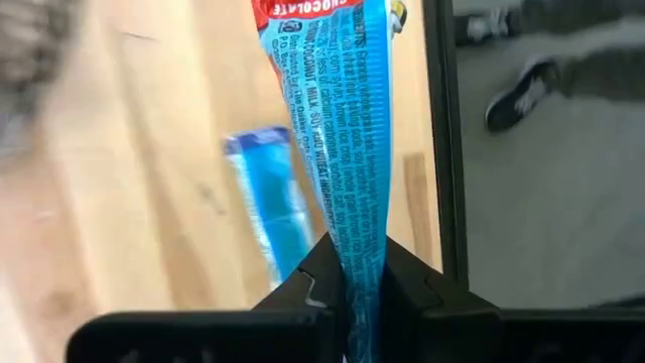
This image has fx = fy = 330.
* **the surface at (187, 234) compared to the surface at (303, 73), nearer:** The surface at (303, 73).
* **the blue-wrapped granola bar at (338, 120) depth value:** 7 centimetres.
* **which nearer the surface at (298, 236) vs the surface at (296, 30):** The surface at (296, 30).
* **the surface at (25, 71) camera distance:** 17 centimetres.
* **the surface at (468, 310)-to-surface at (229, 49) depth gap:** 13 centimetres.
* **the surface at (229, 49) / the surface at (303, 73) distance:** 13 centimetres.
